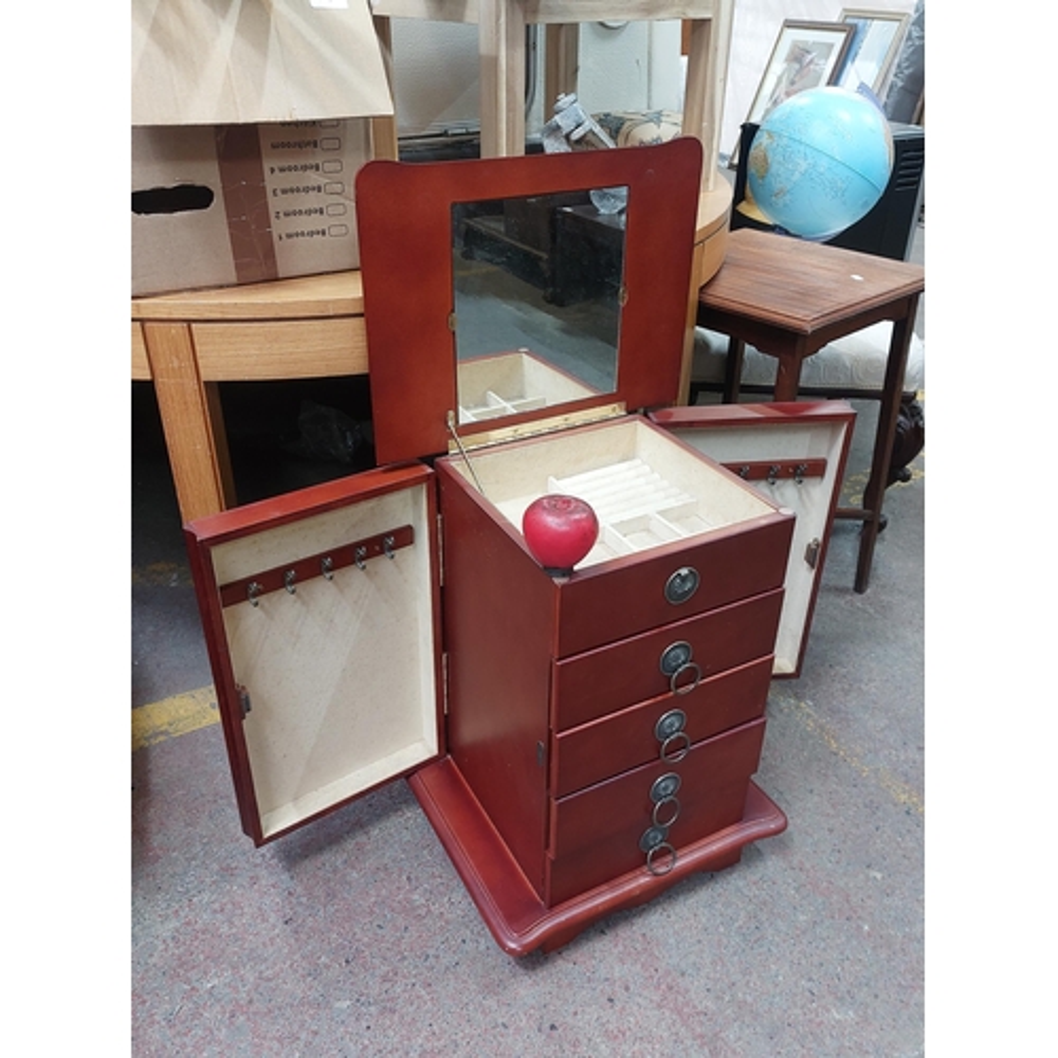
Quick one: the light wood table at pixel (288,350) or the red apple, which is farther out from the camera?
Answer:
The light wood table
What depth does the camera see the blue globe at? Answer in feet. Round it. Write numbers in words.
Answer:
Seven feet
What is the depth value of the flip-up mirrored lid? Answer in feet. Round it. Write numbers in words.
Answer:
Five feet
the depth at the spot at (663,688)? Answer in feet. Round it. Write numbers in words.
Answer:
Five feet
Where along the depth axis is the spot at (841,580), counting from the camera? Answer in feet. Round it. Write numbers in words.
Answer:
Seven feet
